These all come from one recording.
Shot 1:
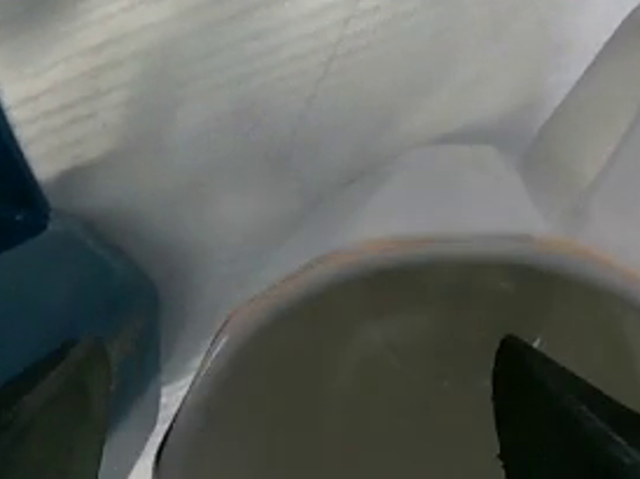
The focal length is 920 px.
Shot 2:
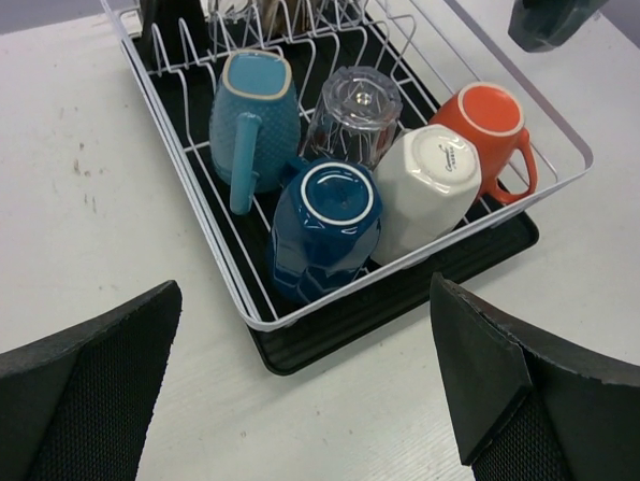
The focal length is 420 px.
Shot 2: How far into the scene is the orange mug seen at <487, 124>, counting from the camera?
12.8 in.

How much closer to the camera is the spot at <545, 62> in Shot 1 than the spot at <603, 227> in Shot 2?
10.3 in.

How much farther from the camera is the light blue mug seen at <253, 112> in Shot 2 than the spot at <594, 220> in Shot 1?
3.8 in.

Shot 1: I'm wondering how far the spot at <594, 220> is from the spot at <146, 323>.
4.4 in.

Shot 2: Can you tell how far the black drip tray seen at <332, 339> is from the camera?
14.3 in.

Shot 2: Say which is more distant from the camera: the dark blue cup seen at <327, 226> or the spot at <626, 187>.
The spot at <626, 187>.

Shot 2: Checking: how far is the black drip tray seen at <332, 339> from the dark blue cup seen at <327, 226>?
5.5 in.

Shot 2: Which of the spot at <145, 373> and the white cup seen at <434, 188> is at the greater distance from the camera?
The white cup seen at <434, 188>.

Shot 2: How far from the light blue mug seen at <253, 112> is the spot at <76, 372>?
9.8 in.

